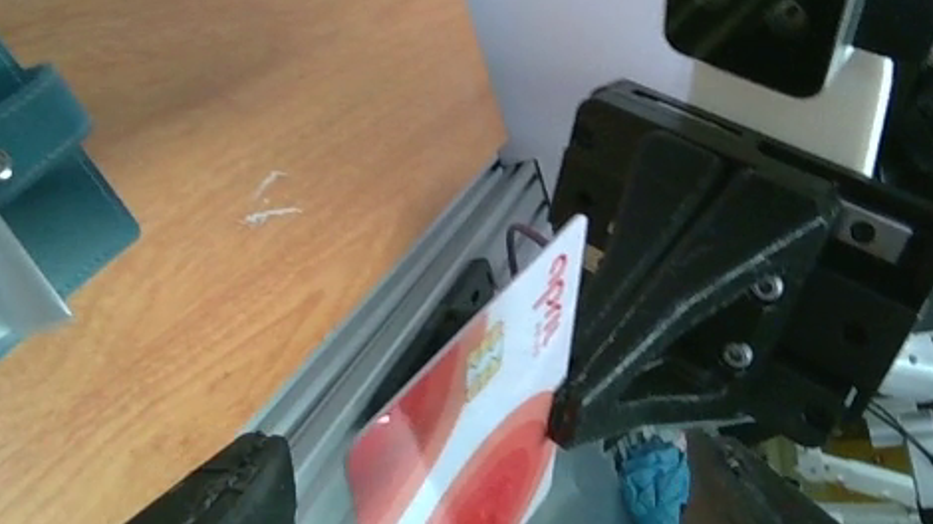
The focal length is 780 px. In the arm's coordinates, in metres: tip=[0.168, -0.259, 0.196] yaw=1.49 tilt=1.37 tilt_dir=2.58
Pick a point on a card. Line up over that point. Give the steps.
Card: at (451, 469)
Where the gripper would land: (388, 485)
Gap right in the picture ~ 0.018 m
Gap up in the picture ~ 0.008 m
Picture right, in the arm's axes = (cos(yaw), sin(yaw)) = (cos(1.49), sin(1.49)) = (0.081, 0.997)
Picture up, in the arm's axes = (-sin(yaw), cos(yaw)) = (-0.997, 0.081)
Move = gap right * picture right + gap up * picture up = 0.018 * (0.081, 0.997) + 0.008 * (-0.997, 0.081) = (-0.007, 0.019) m
Target = tip + move = (0.168, -0.259) + (-0.007, 0.019) = (0.161, -0.240) m
Distance to move = sqrt((-0.007)**2 + 0.019**2) = 0.02025 m
Lined up to begin with (within 0.02 m)? 0.02025 >= 0.02, so no
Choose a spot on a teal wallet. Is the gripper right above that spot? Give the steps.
Teal wallet: at (0, 116)
Where the gripper would land: (388, 485)
Gap right in the picture ~ -0.001 m
Gap up in the picture ~ 0.105 m
Picture right, in the arm's axes = (cos(yaw), sin(yaw)) = (cos(1.49), sin(1.49)) = (0.081, 0.997)
Picture up, in the arm's axes = (-sin(yaw), cos(yaw)) = (-0.997, 0.081)
Move = gap right * picture right + gap up * picture up = -0.001 * (0.081, 0.997) + 0.105 * (-0.997, 0.081) = (-0.105, 0.008) m
Target = tip + move = (0.168, -0.259) + (-0.105, 0.008) = (0.063, -0.251) m
Distance to move = sqrt((-0.105)**2 + 0.008**2) = 0.105 m
Lined up (within 0.02 m)? 0.105 >= 0.02, so no
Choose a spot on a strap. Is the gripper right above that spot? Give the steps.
Strap: at (40, 122)
Where the gripper would land: (388, 485)
Gap right in the picture ~ 0.009 m (as if seen from straight overhead; perspective puts the point's pixel left of the landing spot)
Gap up in the picture ~ 0.110 m
Picture right, in the arm's axes = (cos(yaw), sin(yaw)) = (cos(1.49), sin(1.49)) = (0.081, 0.997)
Picture up, in the arm's axes = (-sin(yaw), cos(yaw)) = (-0.997, 0.081)
Move = gap right * picture right + gap up * picture up = 0.009 * (0.081, 0.997) + 0.110 * (-0.997, 0.081) = (-0.109, 0.018) m
Target = tip + move = (0.168, -0.259) + (-0.109, 0.018) = (0.059, -0.241) m
Distance to move = sqrt((-0.109)**2 + 0.018**2) = 0.110 m
Lined up (within 0.02 m)? 0.110 >= 0.02, so no
